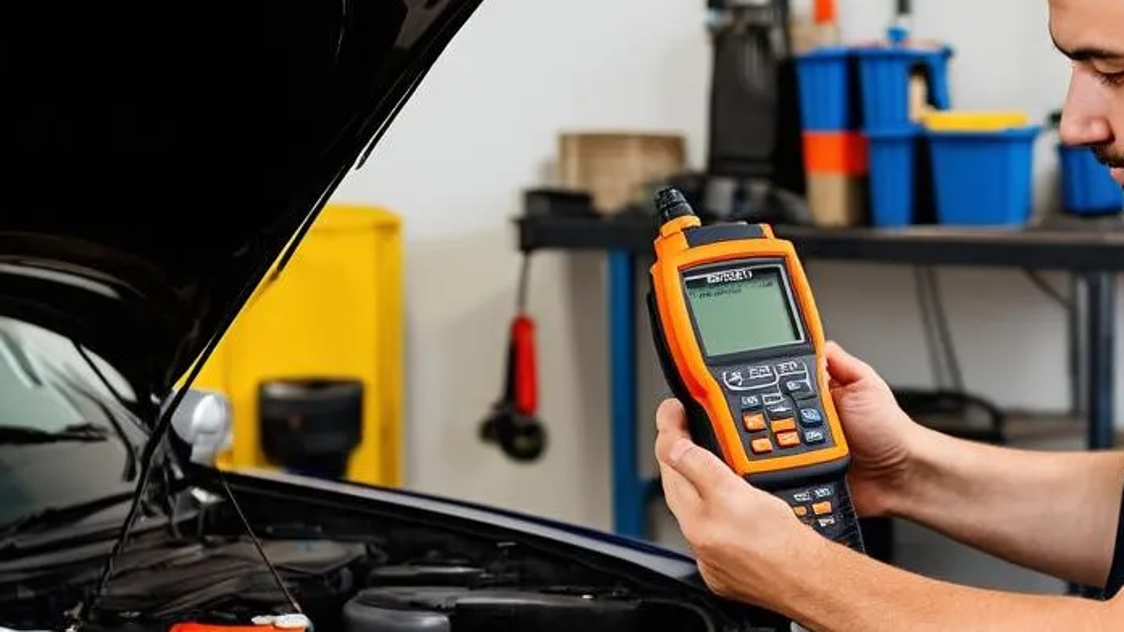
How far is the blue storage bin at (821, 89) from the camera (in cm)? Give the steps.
Endpoints: (825, 46), (825, 132)
Actual size ≈ 18.7 cm
Size in the image = 132 − 46 = 86 px
Focal length ≈ 2170 px
Distance from the camera = focal length × actual size / size in the image = 2170 × 18.7 / 86 = 471.8 cm
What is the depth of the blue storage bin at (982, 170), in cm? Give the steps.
Endpoints: (930, 174), (1033, 174)
Actual size ≈ 21.5 cm
Size in the image = 1033 − 930 = 103 px
Distance from the camera = focal length × actual size / size in the image = 2170 × 21.5 / 103 = 453.0 cm
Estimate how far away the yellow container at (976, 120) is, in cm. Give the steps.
Endpoints: (922, 121), (1030, 122)
Actual size ≈ 22.6 cm
Size in the image = √((1030 − 922)² + (122 − 121)²) = 108 px
Distance from the camera = focal length × actual size / size in the image = 2170 × 22.6 / 108 = 454.1 cm
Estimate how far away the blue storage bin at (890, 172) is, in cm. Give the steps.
Endpoints: (894, 130), (895, 229)
Actual size ≈ 21.0 cm
Size in the image = √((895 − 894)² + (229 − 130)²) = 99 px
Distance from the camera = focal length × actual size / size in the image = 2170 × 21.0 / 99 = 460.3 cm
